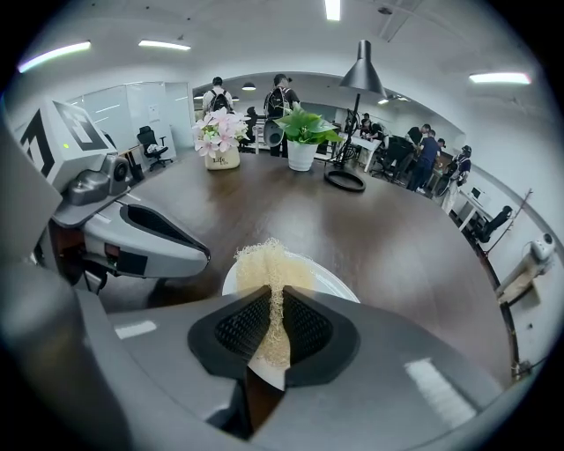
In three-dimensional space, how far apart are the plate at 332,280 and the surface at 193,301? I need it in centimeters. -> 15.9 centimeters
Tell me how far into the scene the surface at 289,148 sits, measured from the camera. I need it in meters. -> 0.412 meters
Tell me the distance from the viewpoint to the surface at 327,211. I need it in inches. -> 10.6 inches
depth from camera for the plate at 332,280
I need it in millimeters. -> 138 millimeters
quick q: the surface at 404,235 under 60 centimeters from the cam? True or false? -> True
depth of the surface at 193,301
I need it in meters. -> 0.121 meters
